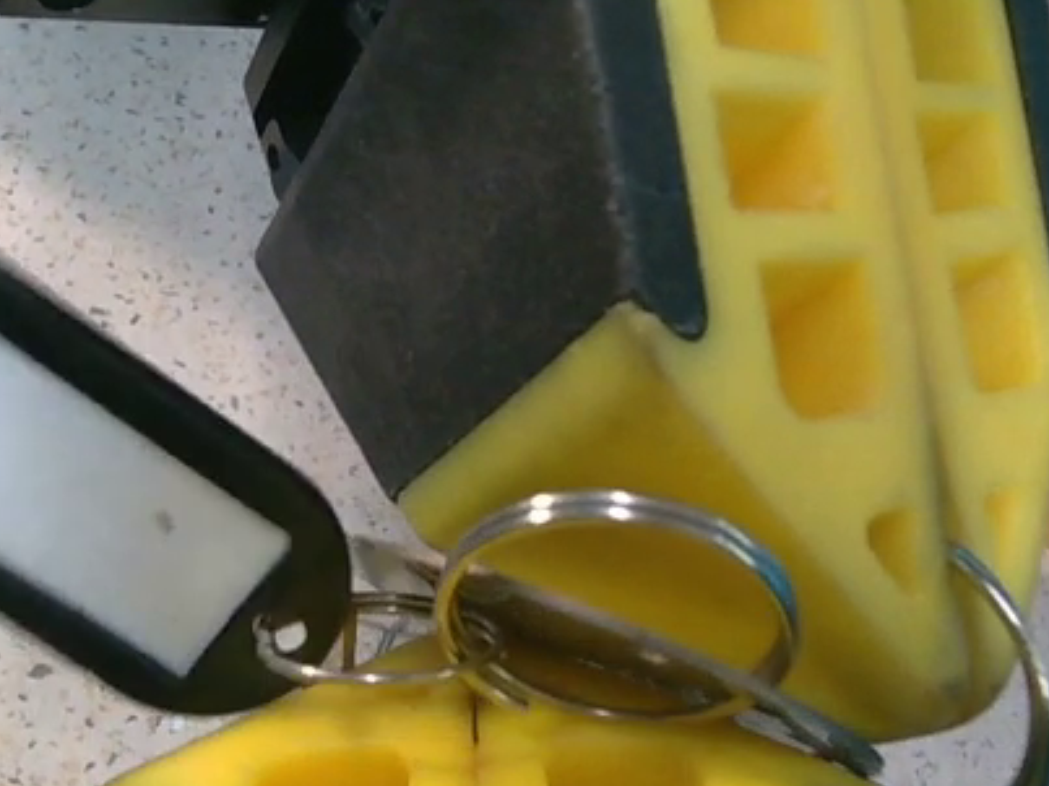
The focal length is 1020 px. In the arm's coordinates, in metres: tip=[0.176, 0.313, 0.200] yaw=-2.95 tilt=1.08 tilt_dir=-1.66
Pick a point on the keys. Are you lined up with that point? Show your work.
Keys: at (662, 670)
Spot straight below the gripper: (477, 688)
Gap right in the image ≈ 0.000 m
Gap up in the image ≈ -0.004 m
Image right, in the arm's axes = (cos(yaw), sin(yaw)) = (cos(-2.95), sin(-2.95)) = (-0.982, -0.190)
Image up, in the arm's axes = (-sin(yaw), cos(yaw)) = (0.190, -0.982)
Move = gap right × image right + gap up × image up = 0.000 × (-0.982, -0.190) + (-0.004) × (0.190, -0.982) = (-0.001, 0.004) m
New position = tip + move = (0.176, 0.313) + (-0.001, 0.004) = (0.175, 0.317) m
Distance to move = √((-0.001)² + 0.004²) = 0.004 m
Lined up (within 0.02 m)? 0.004 < 0.02, so yes
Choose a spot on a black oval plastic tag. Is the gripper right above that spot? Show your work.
Black oval plastic tag: at (29, 454)
Spot straight below the gripper: (477, 688)
Gap right in the image ≈ -0.042 m
Gap up in the image ≈ 0.012 m
Image right, in the arm's axes = (cos(yaw), sin(yaw)) = (cos(-2.95), sin(-2.95)) = (-0.982, -0.190)
Image up, in the arm's axes = (-sin(yaw), cos(yaw)) = (0.190, -0.982)
Move = gap right × image right + gap up × image up = -0.042 × (-0.982, -0.190) + 0.012 × (0.190, -0.982) = (0.044, -0.004) m
New position = tip + move = (0.176, 0.313) + (0.044, -0.004) = (0.220, 0.309) m
Distance to move = √(0.044² + (-0.004)²) = 0.044 m
Lined up (within 0.02 m)? 0.044 ≥ 0.02, so no
